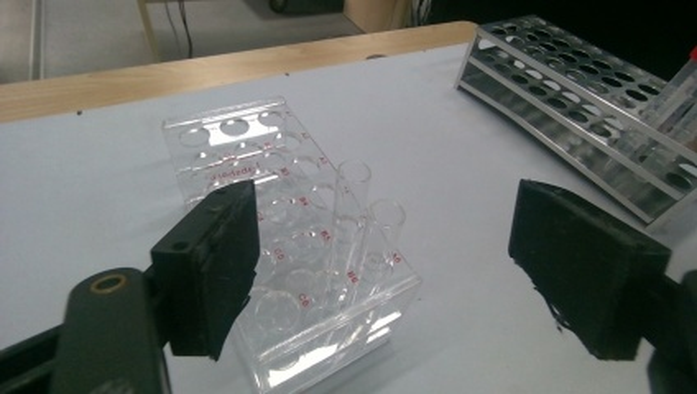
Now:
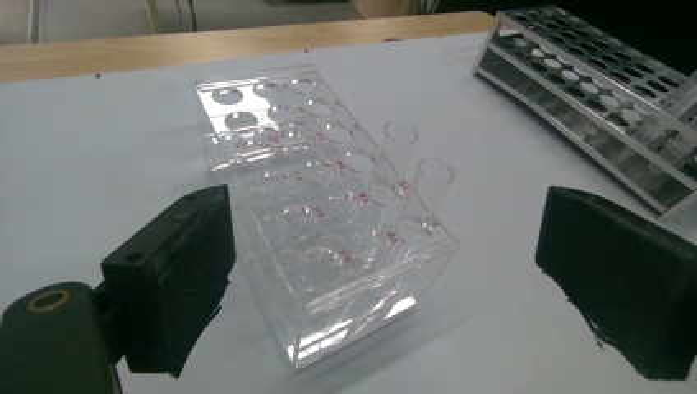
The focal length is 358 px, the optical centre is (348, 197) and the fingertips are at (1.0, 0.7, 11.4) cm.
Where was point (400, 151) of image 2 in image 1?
[357, 190]
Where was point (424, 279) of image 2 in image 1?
[394, 313]
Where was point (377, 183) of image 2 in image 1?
[339, 219]
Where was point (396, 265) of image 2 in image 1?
[355, 307]
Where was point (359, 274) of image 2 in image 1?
[318, 318]
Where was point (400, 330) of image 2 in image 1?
[375, 362]
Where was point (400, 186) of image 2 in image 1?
[362, 221]
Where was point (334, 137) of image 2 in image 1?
[301, 171]
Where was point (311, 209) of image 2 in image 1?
[271, 251]
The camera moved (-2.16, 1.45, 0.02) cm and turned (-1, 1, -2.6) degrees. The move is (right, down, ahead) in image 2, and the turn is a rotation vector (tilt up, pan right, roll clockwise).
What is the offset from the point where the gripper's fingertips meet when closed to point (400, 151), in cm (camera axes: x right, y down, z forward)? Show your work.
Same point in image 1: (357, 190)
Lens distortion: small
Without the rotation = (357, 190) rotated by (1, -1, 2.6) degrees = (351, 184)
Shift in x = 351 - 400 = -49 px
Pixels from centre = 351 - 348 = 3 px
Depth = (focal length * move right - pixels from centre * move ahead) / shift = (358 * (-2.16) - 3 * 0.02) / (-49) = (-773.28 - 0.06) / (-49) = -773.34 / (-49) = 15.8 cm
Right of the camera = (x - centre x) * depth / focal length = (400 - 348) * 15.8 / 358 = 2.3 cm
Down from the camera = (y - centre y) * depth / focal length = (151 - 197) * 15.8 / 358 = -2.0 cm
Offset = (right, down, depth) - fingertips = (2.3, -2.0, 15.8) - (1.0, 0.7, 11.4) = (1.3, -2.7, 4.4) cm
Would closing now pinch that exact spot? no
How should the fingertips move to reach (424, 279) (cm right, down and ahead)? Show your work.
Same point in image 1: (394, 313)
Lens distortion: small
Without the rotation = (394, 313) rotated by (1, -1, 2.6) degrees = (382, 308)
Shift in x = 382 - 424 = -42 px
Pixels from centre = 382 - 348 = 34 px
Depth = (focal length * move right - pixels from centre * move ahead) / shift = (358 * (-2.16) - 34 * 0.02) / (-42) = (-773.28 - 0.68) / (-42) = -773.96 / (-42) = 18.4 cm
Right of the camera = (x - centre x) * depth / focal length = (424 - 348) * 18.4 / 358 = 3.9 cm
Down from the camera = (y - centre y) * depth / focal length = (279 - 197) * 18.4 / 358 = 4.2 cm
Offset = (right, down, depth) - fingertips = (3.9, 4.2, 18.4) - (1.0, 0.7, 11.4) = (2.9, 3.5, 7.0) cm
Would closing now pinch that exact spot? no
